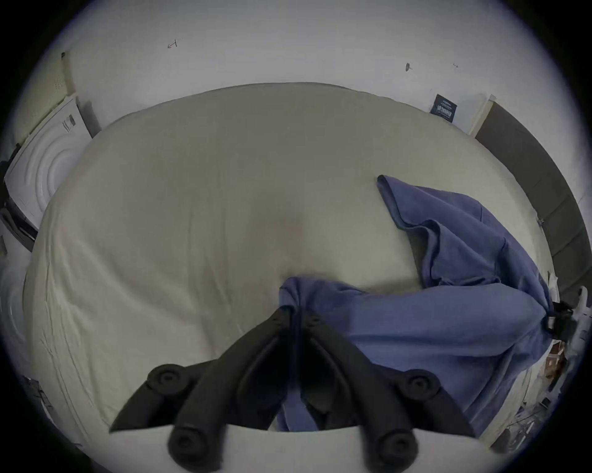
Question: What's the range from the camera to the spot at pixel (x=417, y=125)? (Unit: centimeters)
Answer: 29.5

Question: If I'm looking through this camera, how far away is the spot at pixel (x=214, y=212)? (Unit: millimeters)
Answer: 142

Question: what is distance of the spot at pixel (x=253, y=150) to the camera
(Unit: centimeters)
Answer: 16.8

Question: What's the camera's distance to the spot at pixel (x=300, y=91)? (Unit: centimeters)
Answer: 29.8

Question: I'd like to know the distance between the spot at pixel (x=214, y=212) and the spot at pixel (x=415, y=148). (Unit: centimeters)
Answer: 29.3

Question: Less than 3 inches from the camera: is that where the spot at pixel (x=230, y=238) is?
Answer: no

